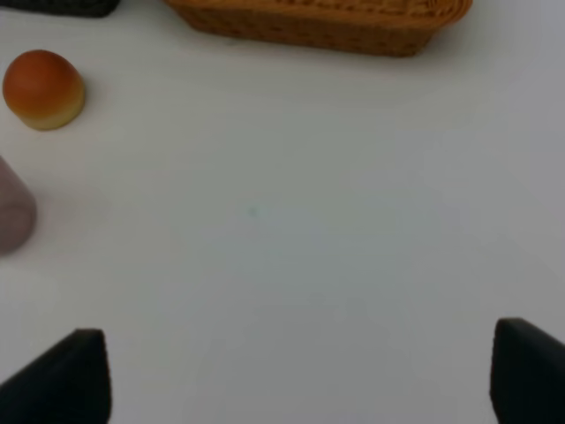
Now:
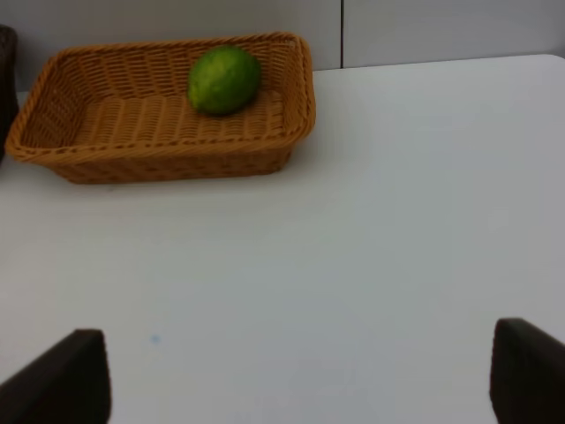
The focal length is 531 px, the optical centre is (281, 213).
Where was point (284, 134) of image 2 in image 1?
[433, 14]
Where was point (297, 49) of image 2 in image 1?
out of view
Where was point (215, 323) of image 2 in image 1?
[313, 207]
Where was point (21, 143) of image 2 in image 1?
out of view
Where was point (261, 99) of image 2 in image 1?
out of view
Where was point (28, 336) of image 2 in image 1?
[134, 177]
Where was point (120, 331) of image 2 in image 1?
[220, 193]
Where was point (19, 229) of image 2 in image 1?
[137, 67]
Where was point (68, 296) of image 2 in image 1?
[175, 146]
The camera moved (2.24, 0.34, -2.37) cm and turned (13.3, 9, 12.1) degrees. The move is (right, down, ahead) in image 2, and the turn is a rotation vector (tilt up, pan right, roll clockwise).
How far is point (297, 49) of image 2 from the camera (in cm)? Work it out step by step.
Same point in image 1: out of view, so can't triangulate
Depth: about 60.3 cm
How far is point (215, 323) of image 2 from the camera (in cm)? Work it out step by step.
Same point in image 1: (313, 207)
Lens distortion: small
Without the rotation = (313, 207) rotated by (-13.3, -9, -12.1) degrees = (241, 334)
Parallax in x = 241 - 215 = 26 px
Pixels from centre = 241 - 281 = -40 px
Depth = (focal length * move right - pixels from centre * move ahead) / parallax = (531 * 2.24 - (-40) * (-2.37)) / 26 = (1189.44 - 94.8) / 26 = 1094.64 / 26 = 42.1 cm
